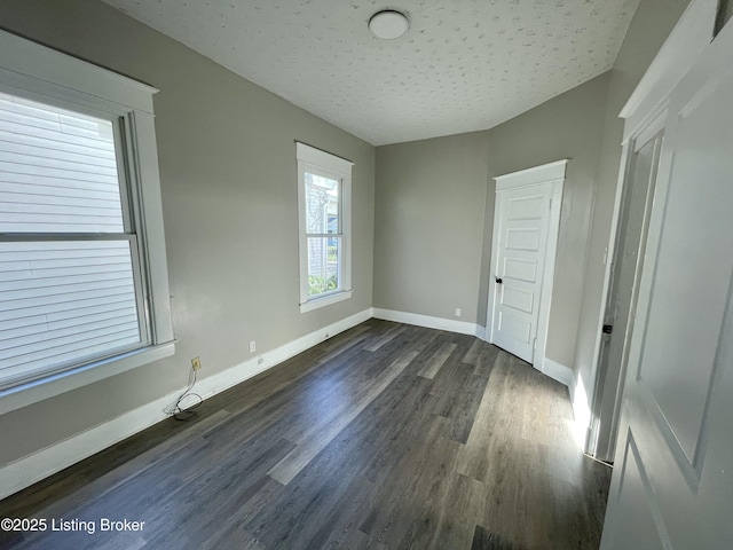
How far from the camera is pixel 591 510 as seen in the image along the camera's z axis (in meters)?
1.51

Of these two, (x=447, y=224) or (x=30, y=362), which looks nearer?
(x=30, y=362)

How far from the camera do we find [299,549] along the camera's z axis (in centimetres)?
131

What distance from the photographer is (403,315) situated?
4.64 meters

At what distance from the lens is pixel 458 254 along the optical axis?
162 inches

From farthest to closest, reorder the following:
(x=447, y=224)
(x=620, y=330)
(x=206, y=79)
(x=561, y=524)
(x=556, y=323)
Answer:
(x=447, y=224) > (x=556, y=323) > (x=206, y=79) > (x=620, y=330) > (x=561, y=524)

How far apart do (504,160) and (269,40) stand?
9.14ft

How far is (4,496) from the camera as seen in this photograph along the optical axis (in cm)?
152

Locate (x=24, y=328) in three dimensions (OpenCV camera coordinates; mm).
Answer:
(-1874, 292, 1582)

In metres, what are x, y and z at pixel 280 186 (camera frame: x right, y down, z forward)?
(-0.88, -0.90, 2.94)

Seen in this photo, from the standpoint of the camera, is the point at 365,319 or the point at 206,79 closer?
the point at 206,79

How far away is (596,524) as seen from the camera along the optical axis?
4.71 feet

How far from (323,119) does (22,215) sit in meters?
2.77

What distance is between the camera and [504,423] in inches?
87.4

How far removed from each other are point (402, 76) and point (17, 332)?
10.2 ft

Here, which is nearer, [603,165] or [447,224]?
[603,165]

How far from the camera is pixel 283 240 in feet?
10.0

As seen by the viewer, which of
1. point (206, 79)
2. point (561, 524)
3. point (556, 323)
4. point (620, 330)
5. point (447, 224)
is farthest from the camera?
point (447, 224)

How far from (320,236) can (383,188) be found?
1.51 metres

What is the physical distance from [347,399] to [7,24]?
2.99 metres

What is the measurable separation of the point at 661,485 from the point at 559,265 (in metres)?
2.55

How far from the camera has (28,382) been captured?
1.58 metres

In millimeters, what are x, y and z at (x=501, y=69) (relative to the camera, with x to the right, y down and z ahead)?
(1089, -1664, 2336)
